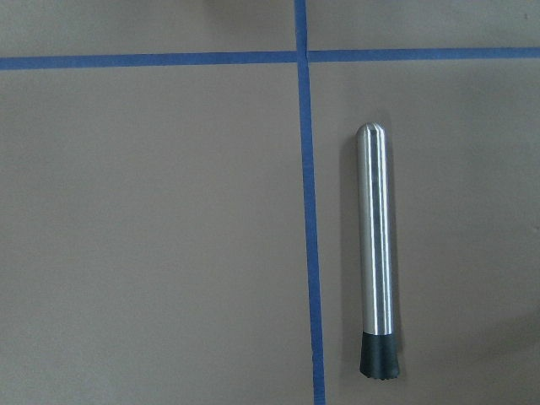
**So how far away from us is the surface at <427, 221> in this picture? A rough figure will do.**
Roughly 346 mm.

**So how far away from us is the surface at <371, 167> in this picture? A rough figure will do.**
Roughly 328 mm.

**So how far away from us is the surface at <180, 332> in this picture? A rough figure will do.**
Roughly 329 mm.

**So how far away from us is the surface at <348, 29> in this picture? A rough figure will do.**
Roughly 337 mm.

